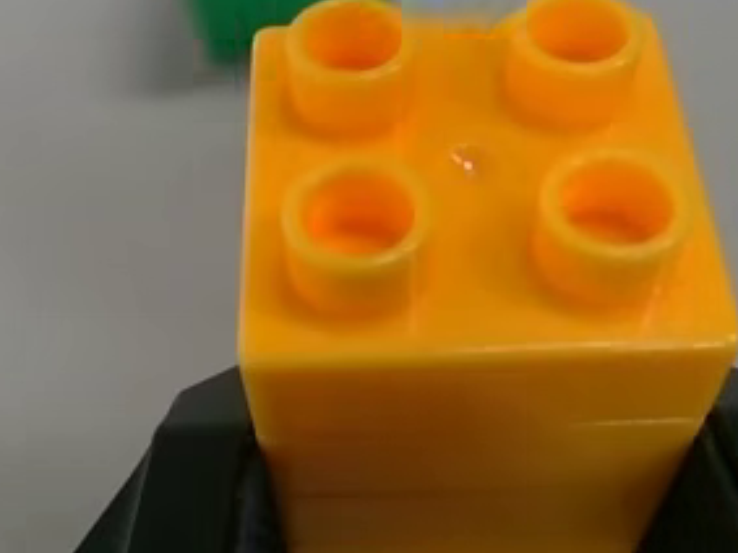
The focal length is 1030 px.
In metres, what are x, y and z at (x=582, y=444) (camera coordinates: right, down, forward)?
(0.016, 0.012, 0.075)

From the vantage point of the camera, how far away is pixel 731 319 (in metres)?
0.069

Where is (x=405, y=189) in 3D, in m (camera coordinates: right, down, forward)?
(0.002, -0.006, 0.071)

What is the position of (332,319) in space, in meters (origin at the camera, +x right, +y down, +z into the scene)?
(-0.002, 0.003, 0.070)

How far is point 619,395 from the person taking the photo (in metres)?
0.072

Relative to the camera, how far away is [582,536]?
0.083 metres

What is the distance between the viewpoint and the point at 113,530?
0.072 m

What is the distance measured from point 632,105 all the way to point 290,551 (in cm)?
4.5

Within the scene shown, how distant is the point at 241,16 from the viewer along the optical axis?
0.157 m

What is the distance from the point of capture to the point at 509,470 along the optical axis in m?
0.077

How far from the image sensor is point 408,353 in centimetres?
6.8

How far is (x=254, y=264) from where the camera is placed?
73mm

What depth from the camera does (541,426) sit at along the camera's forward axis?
0.074 metres
